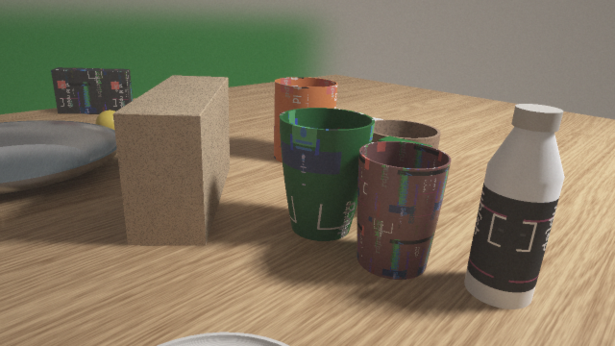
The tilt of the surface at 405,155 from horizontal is 88°.
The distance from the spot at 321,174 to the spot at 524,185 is 6.2 in.
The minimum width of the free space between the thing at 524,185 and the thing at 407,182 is 1.0 in.
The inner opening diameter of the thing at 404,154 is 2.7 in.
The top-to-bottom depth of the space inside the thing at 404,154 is 3.8 in.
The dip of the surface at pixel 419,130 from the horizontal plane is 89°.
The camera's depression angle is 20°.
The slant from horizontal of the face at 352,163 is 84°.
